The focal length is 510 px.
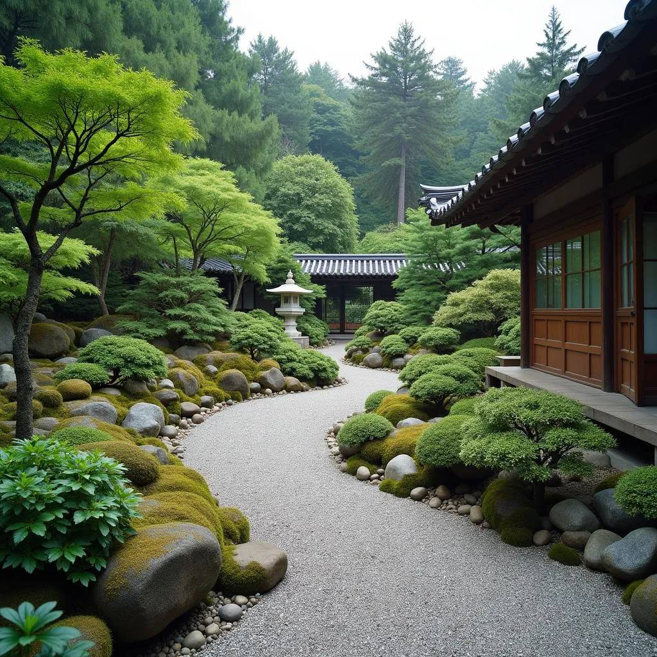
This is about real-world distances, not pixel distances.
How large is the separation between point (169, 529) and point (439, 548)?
2052 mm

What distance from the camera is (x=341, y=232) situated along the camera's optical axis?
26141 millimetres

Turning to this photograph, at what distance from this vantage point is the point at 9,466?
2.91 m

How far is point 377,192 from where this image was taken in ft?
109

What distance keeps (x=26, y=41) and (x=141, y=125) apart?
154 cm

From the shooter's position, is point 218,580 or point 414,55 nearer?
point 218,580

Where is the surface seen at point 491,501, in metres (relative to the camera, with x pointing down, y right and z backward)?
(1.46, 1.38, -4.35)

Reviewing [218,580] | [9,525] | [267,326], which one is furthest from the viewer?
[267,326]

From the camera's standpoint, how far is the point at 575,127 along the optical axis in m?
3.95

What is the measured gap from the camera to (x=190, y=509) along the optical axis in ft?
11.7

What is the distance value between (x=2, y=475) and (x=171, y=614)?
120 cm

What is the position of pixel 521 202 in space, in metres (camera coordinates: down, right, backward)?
(-1.85, 2.83, -7.55)

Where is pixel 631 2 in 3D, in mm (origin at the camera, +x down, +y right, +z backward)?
(-1551, 1441, -2449)

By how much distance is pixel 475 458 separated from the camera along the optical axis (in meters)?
4.02

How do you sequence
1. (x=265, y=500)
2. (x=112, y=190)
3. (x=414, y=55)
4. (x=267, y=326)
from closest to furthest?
(x=265, y=500), (x=112, y=190), (x=267, y=326), (x=414, y=55)

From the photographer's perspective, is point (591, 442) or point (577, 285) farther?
point (577, 285)

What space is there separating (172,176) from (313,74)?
3968 centimetres

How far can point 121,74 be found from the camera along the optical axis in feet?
16.9

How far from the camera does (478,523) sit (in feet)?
14.4

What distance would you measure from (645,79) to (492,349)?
7006 mm

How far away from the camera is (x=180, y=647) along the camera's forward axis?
2.79 metres

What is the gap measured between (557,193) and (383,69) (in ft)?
92.3

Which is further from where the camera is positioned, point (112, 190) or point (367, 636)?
point (112, 190)
